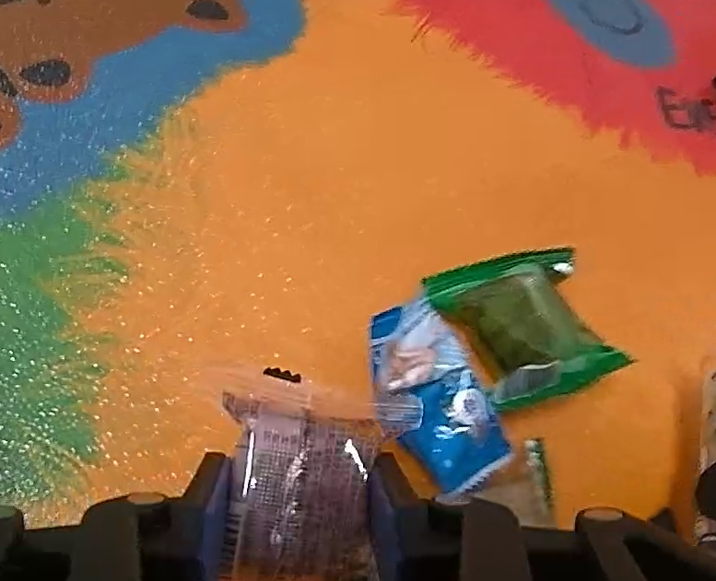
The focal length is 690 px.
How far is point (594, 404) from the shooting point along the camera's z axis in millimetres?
245

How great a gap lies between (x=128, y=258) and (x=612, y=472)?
187 mm

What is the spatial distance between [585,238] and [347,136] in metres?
0.11

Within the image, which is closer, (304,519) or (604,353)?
(304,519)

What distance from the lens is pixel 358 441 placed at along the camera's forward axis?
146 mm

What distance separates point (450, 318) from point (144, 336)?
0.325ft

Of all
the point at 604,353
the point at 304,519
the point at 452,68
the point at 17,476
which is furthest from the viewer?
the point at 452,68

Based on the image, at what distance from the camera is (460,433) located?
0.19 m

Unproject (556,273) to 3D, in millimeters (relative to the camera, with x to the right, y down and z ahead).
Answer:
(68, -6, 227)

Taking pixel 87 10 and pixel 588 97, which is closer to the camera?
pixel 87 10

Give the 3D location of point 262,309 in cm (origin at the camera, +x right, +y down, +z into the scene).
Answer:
(-3.1, 0.6, 22.0)

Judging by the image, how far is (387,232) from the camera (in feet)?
0.81

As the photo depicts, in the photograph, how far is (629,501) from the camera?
23.3 cm

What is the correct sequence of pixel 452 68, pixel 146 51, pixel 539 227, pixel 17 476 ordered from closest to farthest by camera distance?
pixel 17 476 < pixel 146 51 < pixel 539 227 < pixel 452 68

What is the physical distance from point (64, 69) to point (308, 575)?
0.20m

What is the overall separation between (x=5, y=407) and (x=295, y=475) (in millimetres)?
100

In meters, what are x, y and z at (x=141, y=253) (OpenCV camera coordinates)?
(-0.070, -0.012, 0.214)

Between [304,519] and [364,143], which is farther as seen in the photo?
[364,143]

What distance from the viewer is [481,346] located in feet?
0.73

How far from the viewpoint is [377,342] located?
201 mm

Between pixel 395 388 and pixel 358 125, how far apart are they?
11.6cm

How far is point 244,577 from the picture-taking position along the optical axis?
13.2cm

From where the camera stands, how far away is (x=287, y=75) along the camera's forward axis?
0.868ft
